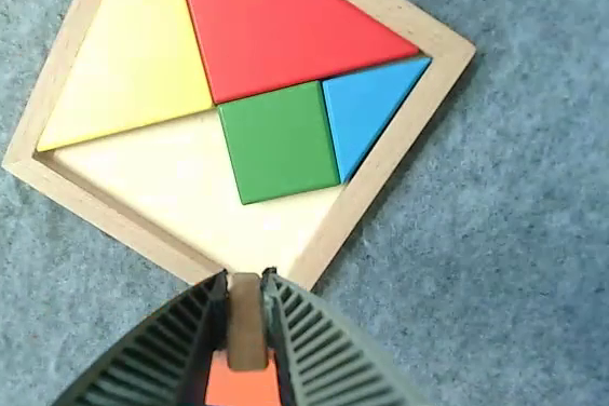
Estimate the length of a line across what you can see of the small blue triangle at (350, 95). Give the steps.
Actual size ≈ 2.4 cm
Edges: (328, 80), (388, 122)
Size in the image = √((388 - 328)² + (122 - 80)²) = 73 px
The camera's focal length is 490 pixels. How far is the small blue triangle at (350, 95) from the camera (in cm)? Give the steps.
Depth = focal length · actual size / size in the image = 490 · 2.4 / 73 = 16.1 cm
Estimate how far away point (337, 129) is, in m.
0.159
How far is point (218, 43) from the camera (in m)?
0.158
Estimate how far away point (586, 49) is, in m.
0.153
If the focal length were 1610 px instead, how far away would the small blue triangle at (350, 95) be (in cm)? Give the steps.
Depth = focal length · actual size / size in the image = 1610 · 2.4 / 73 = 52.9 cm
